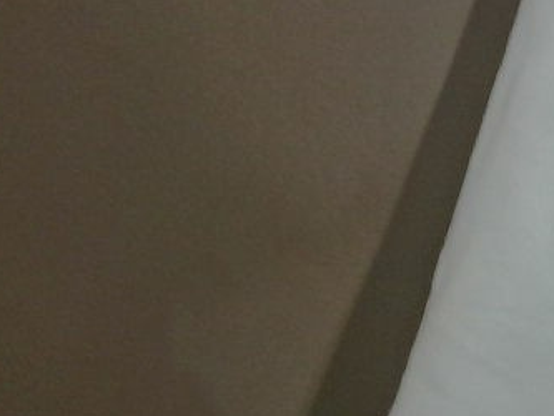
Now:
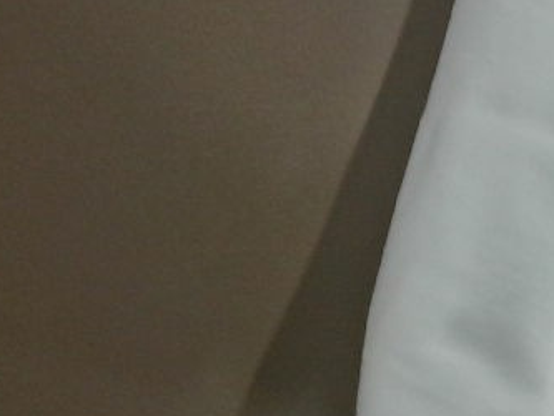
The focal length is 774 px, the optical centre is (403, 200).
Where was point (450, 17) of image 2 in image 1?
out of view
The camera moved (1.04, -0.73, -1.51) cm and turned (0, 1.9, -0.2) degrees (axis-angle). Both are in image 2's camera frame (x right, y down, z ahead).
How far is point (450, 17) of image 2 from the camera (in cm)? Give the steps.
In image 1: out of view, so can't triangulate
Depth by eye ≈ 17.1 cm
